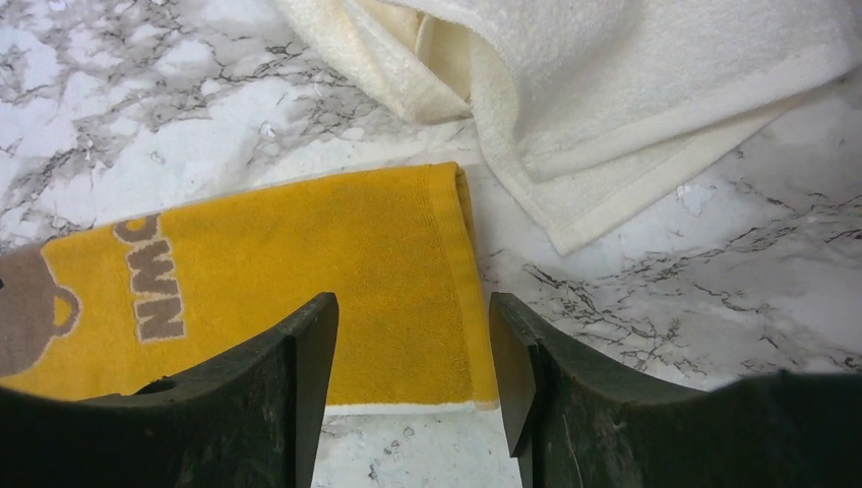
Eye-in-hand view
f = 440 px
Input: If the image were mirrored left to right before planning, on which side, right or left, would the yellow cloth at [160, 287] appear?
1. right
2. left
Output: 1
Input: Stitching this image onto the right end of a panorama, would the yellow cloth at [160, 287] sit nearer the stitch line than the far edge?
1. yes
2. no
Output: 1
